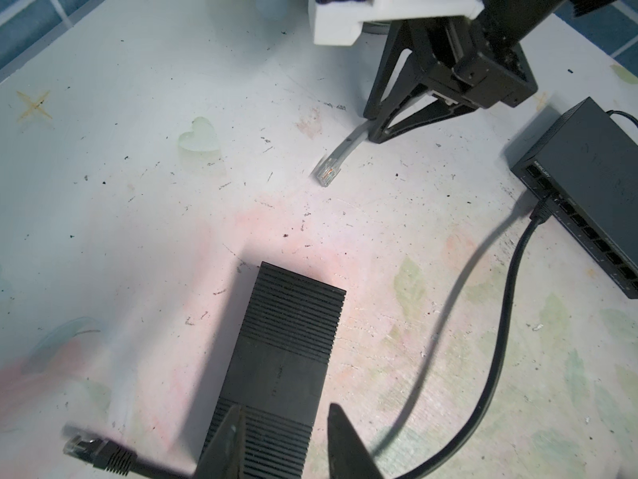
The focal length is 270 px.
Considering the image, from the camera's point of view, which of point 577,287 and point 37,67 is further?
point 577,287

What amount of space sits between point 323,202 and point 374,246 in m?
0.058

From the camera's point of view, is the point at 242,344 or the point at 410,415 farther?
the point at 410,415

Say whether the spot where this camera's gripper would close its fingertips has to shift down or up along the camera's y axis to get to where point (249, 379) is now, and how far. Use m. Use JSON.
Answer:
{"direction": "down", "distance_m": 0.029}

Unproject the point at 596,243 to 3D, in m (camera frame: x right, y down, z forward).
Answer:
(0.257, 0.005, 0.291)

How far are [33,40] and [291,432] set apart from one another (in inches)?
15.70

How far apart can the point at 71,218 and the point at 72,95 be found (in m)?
0.105

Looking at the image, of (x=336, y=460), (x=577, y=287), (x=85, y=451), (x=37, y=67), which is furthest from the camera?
(x=577, y=287)

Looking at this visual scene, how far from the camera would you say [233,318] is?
200 millimetres

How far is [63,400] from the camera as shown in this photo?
0.157 meters

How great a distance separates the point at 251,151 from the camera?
24.0cm

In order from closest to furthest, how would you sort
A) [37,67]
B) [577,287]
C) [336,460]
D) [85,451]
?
[336,460]
[85,451]
[37,67]
[577,287]

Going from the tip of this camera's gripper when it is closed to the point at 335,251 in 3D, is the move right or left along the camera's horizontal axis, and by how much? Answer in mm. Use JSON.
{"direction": "right", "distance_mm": 26}

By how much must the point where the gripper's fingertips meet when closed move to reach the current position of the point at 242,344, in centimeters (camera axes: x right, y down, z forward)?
(-3.9, 0.9, 8.4)

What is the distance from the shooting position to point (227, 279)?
207 mm

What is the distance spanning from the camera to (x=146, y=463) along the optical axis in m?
0.161

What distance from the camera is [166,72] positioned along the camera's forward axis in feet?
0.787

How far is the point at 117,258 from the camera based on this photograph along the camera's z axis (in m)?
0.190

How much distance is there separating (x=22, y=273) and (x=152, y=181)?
0.113 metres

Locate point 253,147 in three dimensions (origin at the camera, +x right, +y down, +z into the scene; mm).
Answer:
(-61, -76, 241)

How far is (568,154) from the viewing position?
0.289m

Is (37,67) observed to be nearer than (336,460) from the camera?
No

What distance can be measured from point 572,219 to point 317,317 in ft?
0.874

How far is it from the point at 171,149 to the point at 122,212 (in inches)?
2.52

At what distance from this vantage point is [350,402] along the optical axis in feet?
0.678

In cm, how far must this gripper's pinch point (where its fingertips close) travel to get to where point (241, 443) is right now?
1.5

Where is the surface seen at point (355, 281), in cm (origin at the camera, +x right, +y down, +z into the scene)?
(2.9, 3.4, 23.3)
